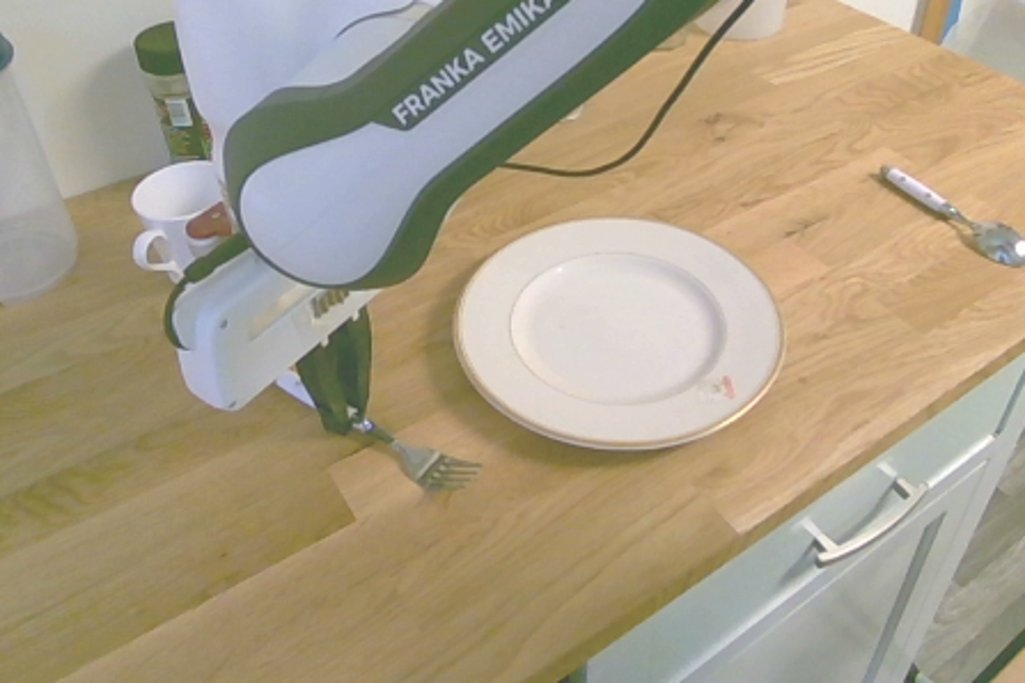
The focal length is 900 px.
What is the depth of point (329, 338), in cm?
58.5
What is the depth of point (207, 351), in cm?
49.5
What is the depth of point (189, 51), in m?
0.453
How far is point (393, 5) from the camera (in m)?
0.434
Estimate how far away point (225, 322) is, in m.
0.495
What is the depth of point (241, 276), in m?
0.507
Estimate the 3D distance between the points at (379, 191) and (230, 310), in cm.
18.6
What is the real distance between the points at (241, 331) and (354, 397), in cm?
14.3
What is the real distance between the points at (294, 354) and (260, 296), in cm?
5.7
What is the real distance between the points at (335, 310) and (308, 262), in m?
0.201
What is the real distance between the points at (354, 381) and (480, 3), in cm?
37.9
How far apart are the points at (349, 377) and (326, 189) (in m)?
0.291
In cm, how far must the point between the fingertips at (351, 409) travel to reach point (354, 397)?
2.5
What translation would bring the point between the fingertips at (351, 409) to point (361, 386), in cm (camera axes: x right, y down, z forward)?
1.0, -2.0, -1.8
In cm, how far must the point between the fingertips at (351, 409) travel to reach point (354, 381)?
3.8
